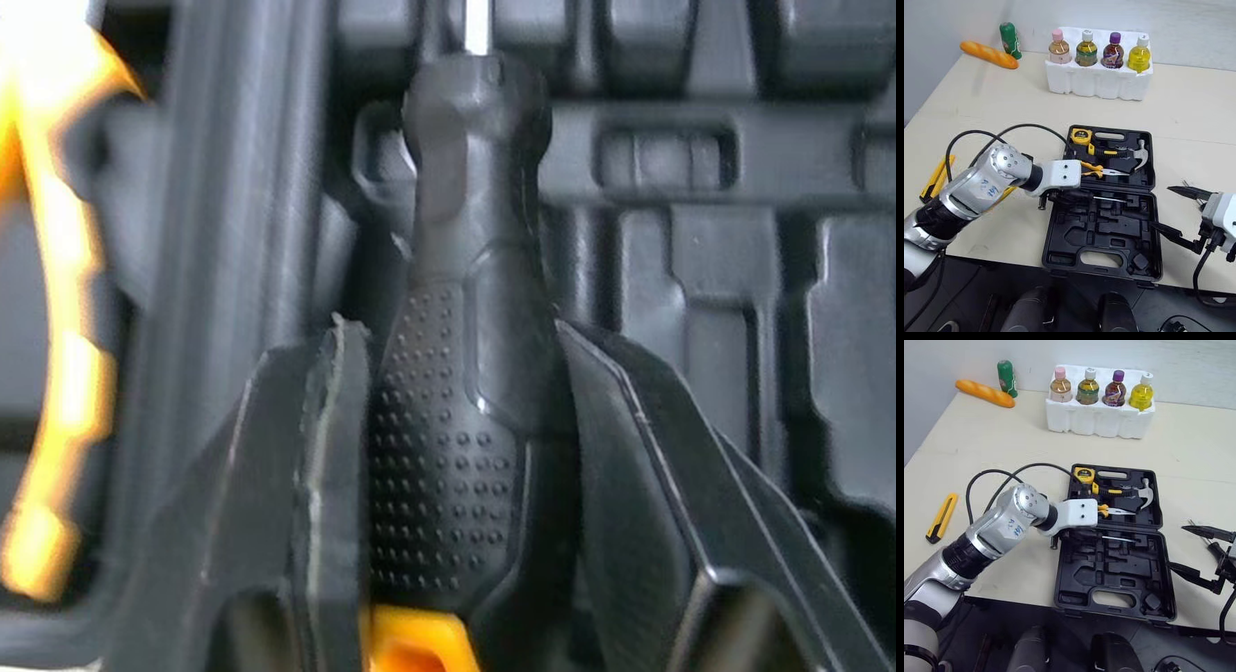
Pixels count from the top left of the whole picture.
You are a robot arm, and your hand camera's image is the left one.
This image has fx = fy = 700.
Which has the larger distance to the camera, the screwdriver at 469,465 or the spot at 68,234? That would be the spot at 68,234.
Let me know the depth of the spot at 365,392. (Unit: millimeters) I'd say 75 millimeters.
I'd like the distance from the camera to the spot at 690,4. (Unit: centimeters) 11.7 centimeters or so.
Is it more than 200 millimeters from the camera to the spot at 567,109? no
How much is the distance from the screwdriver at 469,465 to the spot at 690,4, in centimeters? roughly 9.0 centimeters
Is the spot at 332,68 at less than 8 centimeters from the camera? no
